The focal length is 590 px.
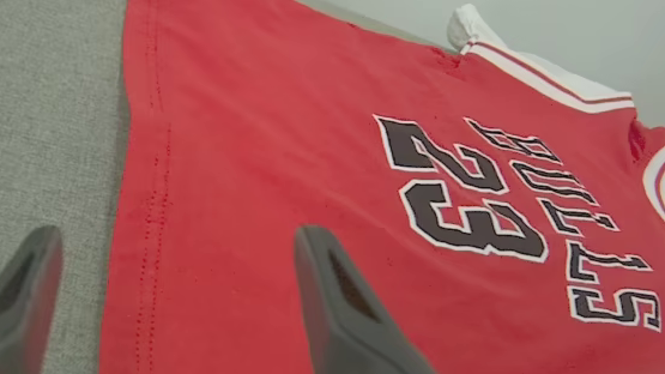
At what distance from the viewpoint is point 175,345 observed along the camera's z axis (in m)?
0.188

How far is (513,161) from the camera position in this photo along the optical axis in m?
0.379

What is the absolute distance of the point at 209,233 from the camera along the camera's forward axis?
0.219m

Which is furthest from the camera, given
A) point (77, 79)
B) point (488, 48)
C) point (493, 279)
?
point (488, 48)

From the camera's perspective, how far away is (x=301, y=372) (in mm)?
208

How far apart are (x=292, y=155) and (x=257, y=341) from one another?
0.095m

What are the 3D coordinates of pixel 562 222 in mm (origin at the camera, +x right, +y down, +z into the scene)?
(117, 19, 354)

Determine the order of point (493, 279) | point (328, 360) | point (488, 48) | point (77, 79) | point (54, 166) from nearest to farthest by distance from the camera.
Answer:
point (328, 360), point (54, 166), point (77, 79), point (493, 279), point (488, 48)

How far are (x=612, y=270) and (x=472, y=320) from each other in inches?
4.63

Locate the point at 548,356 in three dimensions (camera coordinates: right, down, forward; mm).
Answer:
(87, 71, 277)

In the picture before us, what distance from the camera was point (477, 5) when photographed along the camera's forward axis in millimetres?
688

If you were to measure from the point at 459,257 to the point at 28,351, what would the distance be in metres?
0.231

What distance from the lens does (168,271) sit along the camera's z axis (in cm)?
20.0

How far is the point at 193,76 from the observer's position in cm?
27.3

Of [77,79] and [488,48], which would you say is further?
[488,48]

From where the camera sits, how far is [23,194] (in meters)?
0.192

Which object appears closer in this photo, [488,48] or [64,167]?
[64,167]

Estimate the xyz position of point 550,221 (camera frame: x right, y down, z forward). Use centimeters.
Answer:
(10.9, 1.8, 34.7)

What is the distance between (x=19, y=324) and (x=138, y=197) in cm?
13.6

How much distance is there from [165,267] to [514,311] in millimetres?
158

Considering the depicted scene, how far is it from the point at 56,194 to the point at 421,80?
0.849ft

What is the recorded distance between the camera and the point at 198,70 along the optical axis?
0.920ft
